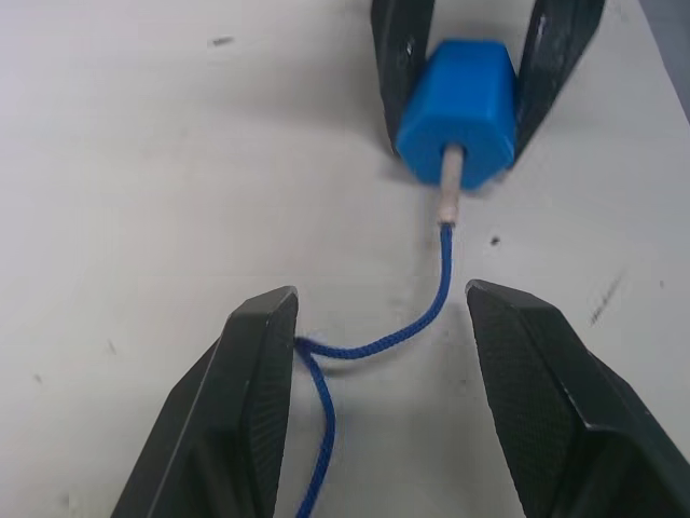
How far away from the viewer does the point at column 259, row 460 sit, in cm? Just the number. 6.3
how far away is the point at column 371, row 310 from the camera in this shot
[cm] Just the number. 11.0
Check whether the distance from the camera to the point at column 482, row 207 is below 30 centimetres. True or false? True
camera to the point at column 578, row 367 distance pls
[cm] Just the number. 6.3
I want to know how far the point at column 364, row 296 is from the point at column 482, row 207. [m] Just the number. 0.045
